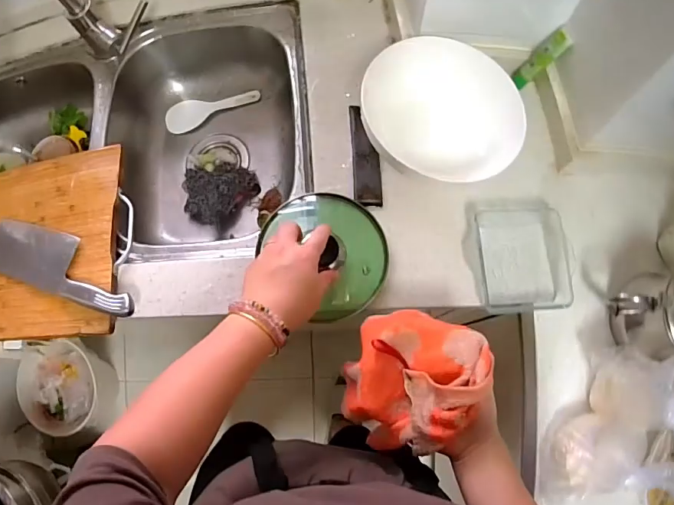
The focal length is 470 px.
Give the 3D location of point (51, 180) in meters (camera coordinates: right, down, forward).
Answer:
(-0.424, -0.120, 0.614)

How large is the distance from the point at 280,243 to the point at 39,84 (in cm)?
74.8

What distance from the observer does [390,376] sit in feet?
1.568

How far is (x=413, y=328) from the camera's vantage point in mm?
484

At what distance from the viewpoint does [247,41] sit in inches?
28.33

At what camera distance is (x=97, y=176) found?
62.0 centimetres

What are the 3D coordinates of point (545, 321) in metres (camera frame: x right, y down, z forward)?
(0.282, 0.083, 0.582)

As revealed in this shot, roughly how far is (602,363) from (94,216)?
70.9 centimetres

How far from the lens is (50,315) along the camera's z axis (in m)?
0.545

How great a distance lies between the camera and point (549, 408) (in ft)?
1.839

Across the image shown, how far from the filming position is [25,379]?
1.060m

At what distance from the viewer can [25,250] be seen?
1.869 feet

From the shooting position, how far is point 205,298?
579mm

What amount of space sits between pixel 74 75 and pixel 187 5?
30.0cm

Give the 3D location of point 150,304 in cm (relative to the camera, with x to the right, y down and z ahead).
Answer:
(-24.2, 6.7, 57.7)
